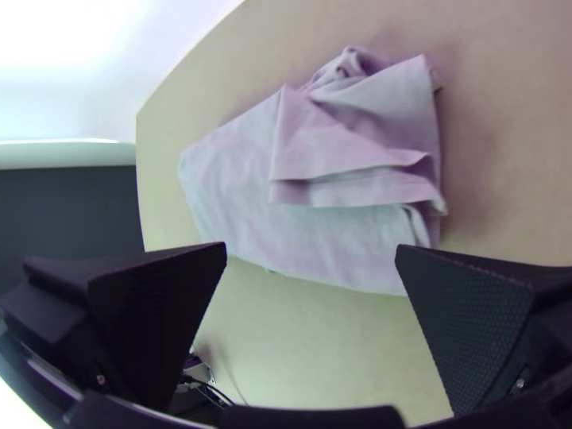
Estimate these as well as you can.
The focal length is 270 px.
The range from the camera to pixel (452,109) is 16 centimeters.
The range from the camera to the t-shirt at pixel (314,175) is 19 centimeters.
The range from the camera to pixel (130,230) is 157 centimeters.
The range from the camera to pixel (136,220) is 160 centimeters.
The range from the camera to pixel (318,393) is 30 centimeters.
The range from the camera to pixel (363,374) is 25 centimeters.
